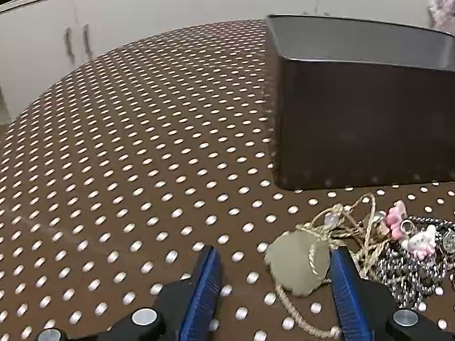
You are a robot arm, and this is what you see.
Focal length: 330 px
The depth of the dark rectangular box at <364, 102> is 0.14 m.
In this image, the depth of the pendant at <295, 257> is roughly 0.13 m.
The dark rectangular box at <364, 102> and the pendant at <295, 257> sit about 0.07 m from each other.
